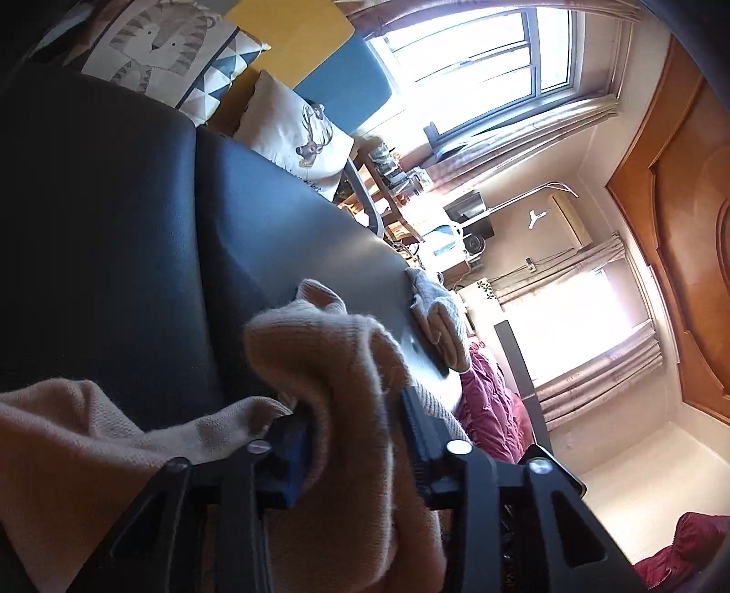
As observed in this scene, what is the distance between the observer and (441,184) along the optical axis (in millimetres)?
1724

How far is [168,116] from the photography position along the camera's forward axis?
0.23 metres

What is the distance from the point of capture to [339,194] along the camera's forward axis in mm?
1519

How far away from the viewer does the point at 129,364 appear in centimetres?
13.7

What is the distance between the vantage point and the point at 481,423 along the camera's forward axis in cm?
116.0

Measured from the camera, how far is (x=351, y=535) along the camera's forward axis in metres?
0.08

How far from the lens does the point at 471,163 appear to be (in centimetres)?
158.0

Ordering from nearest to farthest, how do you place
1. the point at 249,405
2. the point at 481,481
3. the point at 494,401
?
the point at 481,481 → the point at 249,405 → the point at 494,401

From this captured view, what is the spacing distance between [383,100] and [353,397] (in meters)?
1.25

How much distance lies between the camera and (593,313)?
7.970ft

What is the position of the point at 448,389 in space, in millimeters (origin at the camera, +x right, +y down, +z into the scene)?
(254, 199, 749)

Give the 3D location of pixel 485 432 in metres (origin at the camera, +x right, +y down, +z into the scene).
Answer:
(0.589, 0.525, 1.136)

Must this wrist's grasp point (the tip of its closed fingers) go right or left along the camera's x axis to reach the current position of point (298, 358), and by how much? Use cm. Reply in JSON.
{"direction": "left", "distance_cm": 2.3}

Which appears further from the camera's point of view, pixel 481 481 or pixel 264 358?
pixel 264 358

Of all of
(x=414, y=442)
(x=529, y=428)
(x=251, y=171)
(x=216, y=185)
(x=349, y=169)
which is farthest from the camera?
(x=529, y=428)

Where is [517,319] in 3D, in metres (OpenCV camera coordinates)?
(1.807, 0.012, 2.840)

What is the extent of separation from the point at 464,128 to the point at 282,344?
6.915 ft

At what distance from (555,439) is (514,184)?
9.743 feet

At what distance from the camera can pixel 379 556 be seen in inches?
2.97

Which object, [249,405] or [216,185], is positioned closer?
[249,405]

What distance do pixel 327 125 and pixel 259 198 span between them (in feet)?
2.25

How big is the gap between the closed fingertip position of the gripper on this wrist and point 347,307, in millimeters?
311

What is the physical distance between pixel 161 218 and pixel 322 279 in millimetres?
247

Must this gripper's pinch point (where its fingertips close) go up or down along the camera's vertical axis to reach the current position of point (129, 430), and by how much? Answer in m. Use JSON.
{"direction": "down", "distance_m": 0.023}

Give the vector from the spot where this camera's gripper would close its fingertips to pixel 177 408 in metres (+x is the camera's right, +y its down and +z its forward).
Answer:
(-0.124, 0.027, 0.026)

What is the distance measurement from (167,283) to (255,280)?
0.10 metres

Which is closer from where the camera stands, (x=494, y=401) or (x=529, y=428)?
(x=494, y=401)
